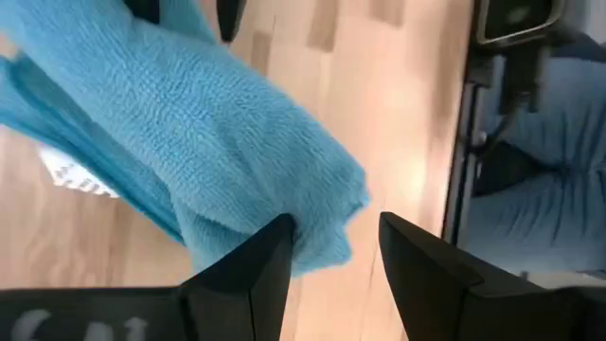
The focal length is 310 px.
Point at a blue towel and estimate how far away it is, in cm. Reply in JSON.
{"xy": [127, 90], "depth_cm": 11.1}
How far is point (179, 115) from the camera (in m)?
0.12
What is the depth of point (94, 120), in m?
0.13
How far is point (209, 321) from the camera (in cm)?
4.0
